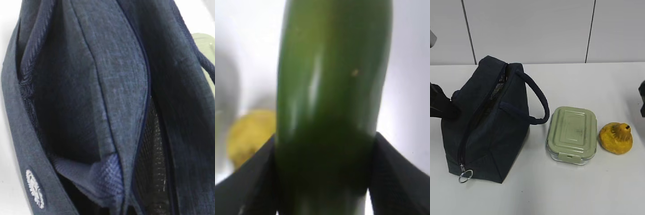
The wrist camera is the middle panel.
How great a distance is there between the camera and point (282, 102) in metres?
0.083

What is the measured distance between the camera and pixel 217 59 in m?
0.213

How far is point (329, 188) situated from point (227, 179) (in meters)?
0.038

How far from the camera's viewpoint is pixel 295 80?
0.253 feet

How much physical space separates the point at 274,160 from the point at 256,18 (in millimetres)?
147

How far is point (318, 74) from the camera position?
74mm

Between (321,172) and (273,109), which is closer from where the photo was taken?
(321,172)

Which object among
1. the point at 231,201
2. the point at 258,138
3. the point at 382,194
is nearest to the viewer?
the point at 231,201

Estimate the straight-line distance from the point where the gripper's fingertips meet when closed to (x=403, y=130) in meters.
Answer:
0.103

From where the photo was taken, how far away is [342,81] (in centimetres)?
7.6

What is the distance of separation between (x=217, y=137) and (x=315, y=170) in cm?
18.3

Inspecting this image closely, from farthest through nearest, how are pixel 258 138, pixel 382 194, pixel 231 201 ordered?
pixel 258 138 → pixel 382 194 → pixel 231 201

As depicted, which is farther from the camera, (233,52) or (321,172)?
(233,52)

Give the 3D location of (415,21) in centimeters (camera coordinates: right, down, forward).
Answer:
(7.2, -6.7, 16.8)

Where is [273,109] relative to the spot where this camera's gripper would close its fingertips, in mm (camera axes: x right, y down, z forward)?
(-50, -19, 94)

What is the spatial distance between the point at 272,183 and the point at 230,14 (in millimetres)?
167

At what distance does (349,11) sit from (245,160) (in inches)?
5.38

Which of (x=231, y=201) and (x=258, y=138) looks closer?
(x=231, y=201)

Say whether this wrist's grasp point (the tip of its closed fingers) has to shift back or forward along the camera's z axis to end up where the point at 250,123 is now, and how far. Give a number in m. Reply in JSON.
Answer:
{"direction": "forward", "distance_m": 0.054}

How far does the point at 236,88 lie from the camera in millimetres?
218

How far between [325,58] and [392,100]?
0.133m

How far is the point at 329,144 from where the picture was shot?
8.2 cm

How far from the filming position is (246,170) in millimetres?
82

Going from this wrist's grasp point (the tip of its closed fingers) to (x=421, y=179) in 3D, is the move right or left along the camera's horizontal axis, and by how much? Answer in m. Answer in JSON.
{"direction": "right", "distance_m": 0.031}

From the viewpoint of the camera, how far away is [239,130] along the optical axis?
0.173 m

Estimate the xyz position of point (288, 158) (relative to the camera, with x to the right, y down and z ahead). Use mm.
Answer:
(-13, 20, 87)

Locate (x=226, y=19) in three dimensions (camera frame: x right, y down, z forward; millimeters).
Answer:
(-86, -79, 198)
